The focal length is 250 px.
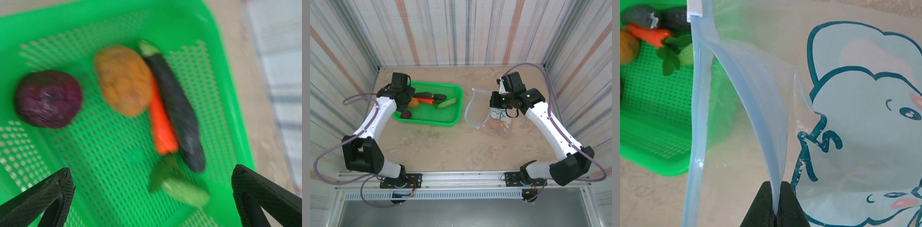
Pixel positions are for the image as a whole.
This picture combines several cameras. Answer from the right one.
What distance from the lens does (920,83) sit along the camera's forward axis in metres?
0.273

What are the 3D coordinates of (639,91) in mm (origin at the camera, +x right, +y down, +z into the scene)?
(-247, -40, 468)

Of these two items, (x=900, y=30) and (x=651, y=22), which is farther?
(x=651, y=22)

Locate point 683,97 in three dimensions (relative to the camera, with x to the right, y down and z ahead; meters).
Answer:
(-0.146, -0.027, 0.419)

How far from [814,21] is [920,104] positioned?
0.167m

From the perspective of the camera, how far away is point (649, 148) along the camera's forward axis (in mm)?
341

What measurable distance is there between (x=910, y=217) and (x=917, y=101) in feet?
0.410

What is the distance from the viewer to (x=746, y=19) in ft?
1.153

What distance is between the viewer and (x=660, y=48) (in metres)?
0.401

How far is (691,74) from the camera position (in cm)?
41.5

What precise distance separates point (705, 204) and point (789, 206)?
349 mm

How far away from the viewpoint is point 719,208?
0.376 metres

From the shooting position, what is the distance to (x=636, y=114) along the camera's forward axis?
0.465 m

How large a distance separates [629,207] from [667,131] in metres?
0.177

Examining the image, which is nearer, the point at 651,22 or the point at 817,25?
the point at 817,25

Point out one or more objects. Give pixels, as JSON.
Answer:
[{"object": "zip-top bag", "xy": [876, 118]}]

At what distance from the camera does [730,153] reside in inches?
14.66

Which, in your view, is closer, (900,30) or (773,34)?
(900,30)
